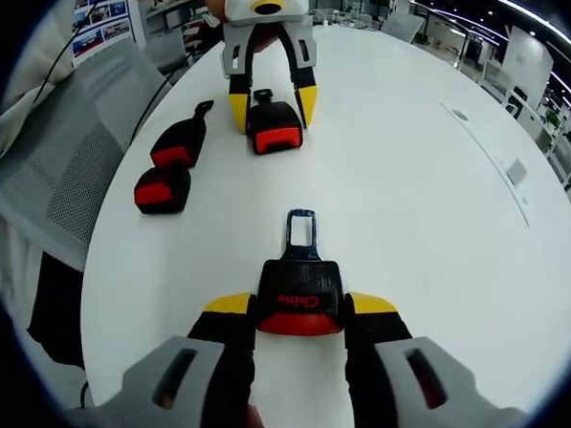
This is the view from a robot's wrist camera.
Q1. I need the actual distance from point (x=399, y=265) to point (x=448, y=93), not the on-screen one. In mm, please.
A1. Close to 543 mm.

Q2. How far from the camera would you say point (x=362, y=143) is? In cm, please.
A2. That's 21.1 cm.

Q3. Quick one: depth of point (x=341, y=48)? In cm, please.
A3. 47.1 cm or so.

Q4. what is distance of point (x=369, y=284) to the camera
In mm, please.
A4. Maybe 131 mm.

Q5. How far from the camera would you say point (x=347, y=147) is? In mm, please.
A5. I'd say 208 mm.

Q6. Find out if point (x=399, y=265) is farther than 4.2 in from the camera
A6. yes

